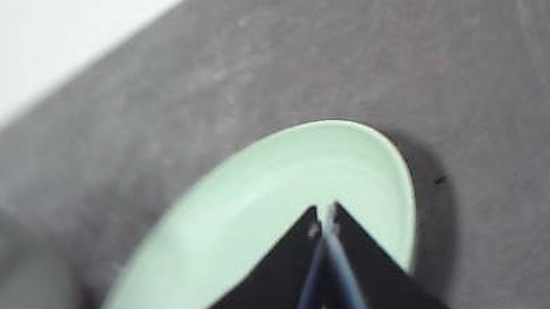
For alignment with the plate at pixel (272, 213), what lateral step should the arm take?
Left by 3.0 cm.
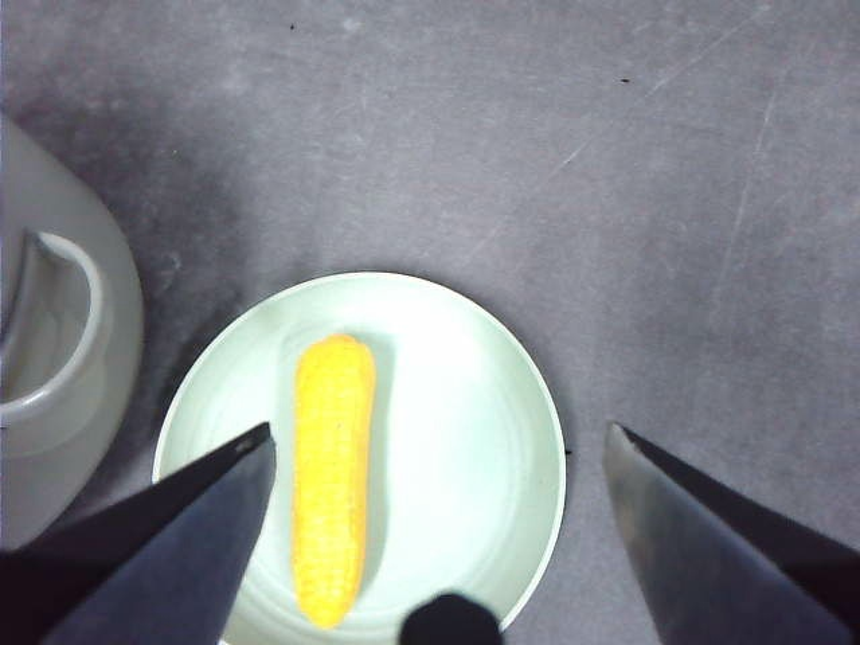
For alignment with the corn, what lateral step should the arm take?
Left by 5.0 cm.
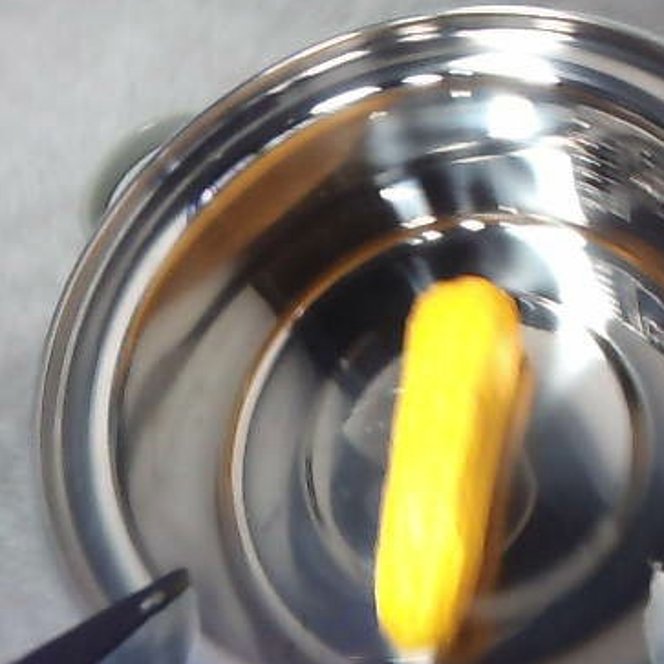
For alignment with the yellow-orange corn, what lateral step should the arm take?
Right by 1.0 cm.
